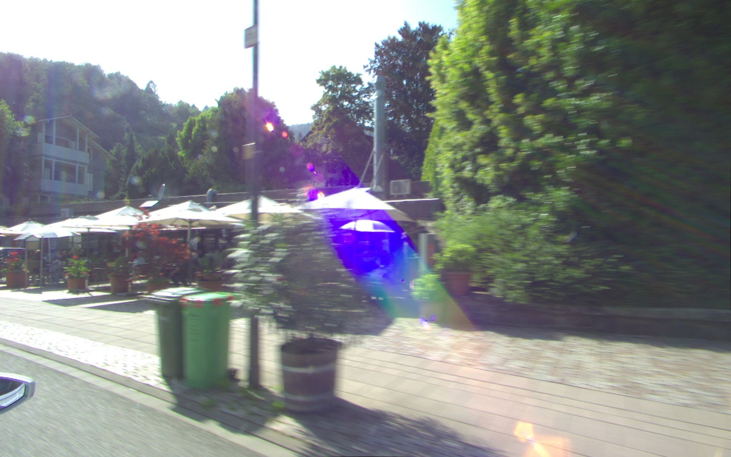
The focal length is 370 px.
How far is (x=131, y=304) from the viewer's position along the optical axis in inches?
356

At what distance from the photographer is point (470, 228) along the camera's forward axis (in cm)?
812

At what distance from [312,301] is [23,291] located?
31.2ft

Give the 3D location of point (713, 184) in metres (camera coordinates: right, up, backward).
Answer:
(6.26, 0.88, -6.74)

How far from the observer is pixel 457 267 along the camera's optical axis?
6847mm

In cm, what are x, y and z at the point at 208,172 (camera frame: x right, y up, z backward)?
(-1574, 603, -3741)

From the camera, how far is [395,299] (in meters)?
10.2

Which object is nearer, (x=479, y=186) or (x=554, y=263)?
(x=554, y=263)

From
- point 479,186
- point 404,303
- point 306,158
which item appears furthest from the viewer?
point 306,158

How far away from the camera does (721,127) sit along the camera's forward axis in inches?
230

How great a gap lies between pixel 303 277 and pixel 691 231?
6.80 metres

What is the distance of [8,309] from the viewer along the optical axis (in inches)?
329

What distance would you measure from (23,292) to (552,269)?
1451 centimetres

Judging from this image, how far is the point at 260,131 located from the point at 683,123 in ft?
20.9

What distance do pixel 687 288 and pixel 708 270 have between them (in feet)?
1.85

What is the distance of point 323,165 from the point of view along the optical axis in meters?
47.6

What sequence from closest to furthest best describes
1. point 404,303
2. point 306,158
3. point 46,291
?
point 404,303, point 46,291, point 306,158

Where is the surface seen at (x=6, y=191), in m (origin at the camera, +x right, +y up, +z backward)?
(-29.23, 3.41, -30.40)

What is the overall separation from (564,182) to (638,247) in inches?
65.9

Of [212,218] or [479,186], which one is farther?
[479,186]

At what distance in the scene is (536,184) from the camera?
787 cm

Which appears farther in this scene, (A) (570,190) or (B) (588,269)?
(A) (570,190)

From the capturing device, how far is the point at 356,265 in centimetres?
341
